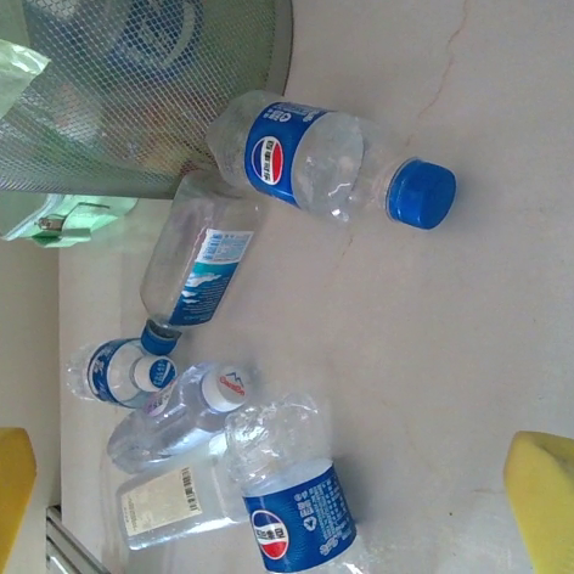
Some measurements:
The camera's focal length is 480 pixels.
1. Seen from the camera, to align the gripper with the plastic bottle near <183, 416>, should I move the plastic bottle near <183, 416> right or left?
Right
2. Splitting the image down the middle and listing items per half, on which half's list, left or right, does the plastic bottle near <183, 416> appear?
Left
